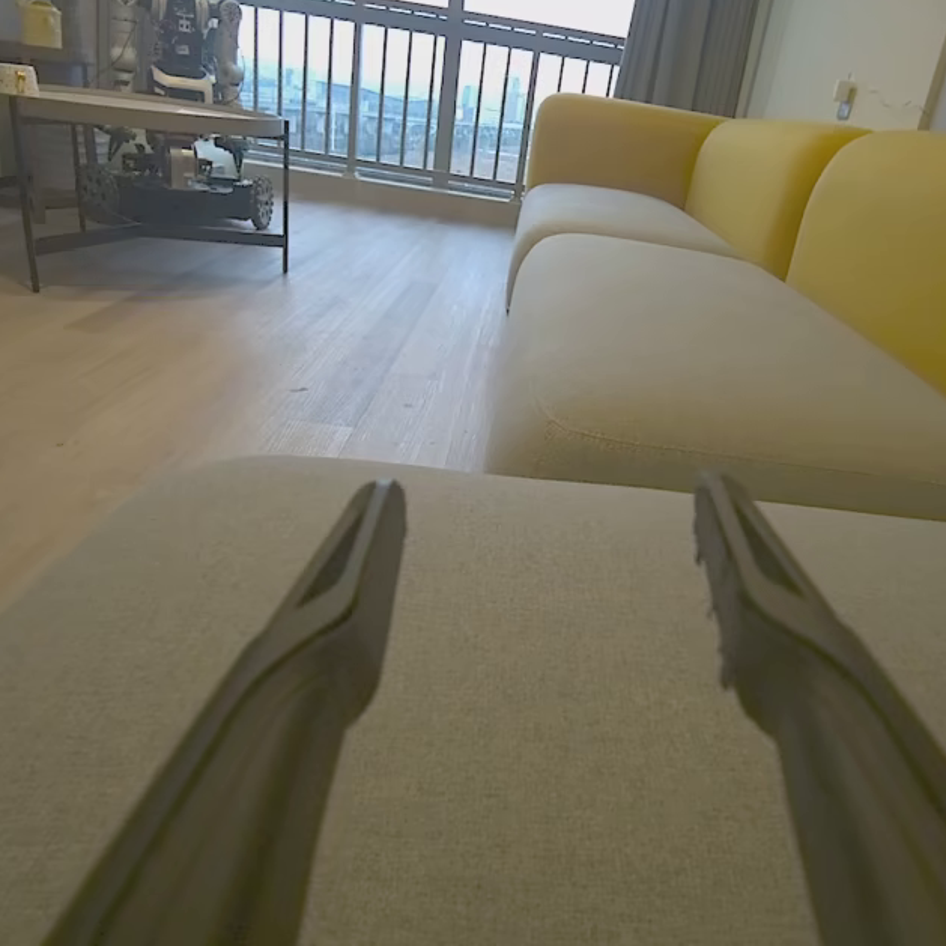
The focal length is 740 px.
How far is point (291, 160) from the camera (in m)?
3.833
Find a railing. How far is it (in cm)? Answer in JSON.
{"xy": [373, 68], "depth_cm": 368.2}
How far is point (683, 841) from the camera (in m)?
0.255
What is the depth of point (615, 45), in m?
3.596
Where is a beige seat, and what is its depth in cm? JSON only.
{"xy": [682, 372], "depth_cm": 80.3}
